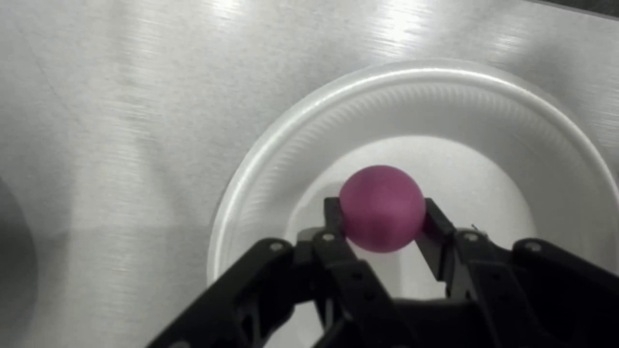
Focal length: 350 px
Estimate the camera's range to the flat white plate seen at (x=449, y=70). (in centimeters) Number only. 17.6
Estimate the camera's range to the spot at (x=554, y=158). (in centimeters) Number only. 19.5
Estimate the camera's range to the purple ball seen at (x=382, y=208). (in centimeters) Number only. 14.6
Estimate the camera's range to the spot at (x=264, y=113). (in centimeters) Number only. 19.6
